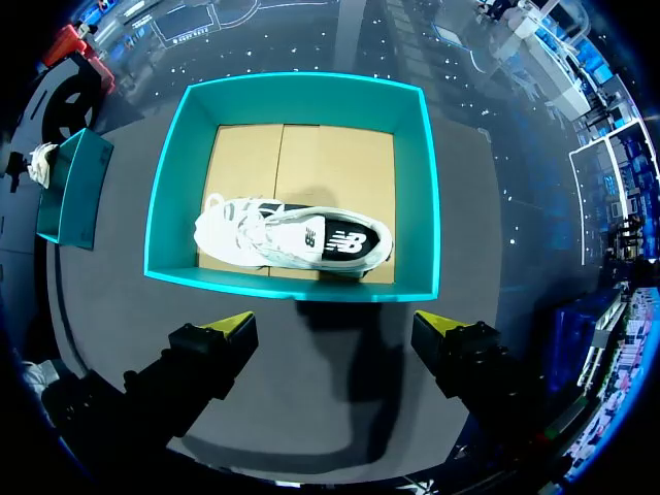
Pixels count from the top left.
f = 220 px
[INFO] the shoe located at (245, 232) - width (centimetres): 8
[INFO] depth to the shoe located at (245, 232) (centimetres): 27
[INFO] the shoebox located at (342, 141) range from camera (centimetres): 38
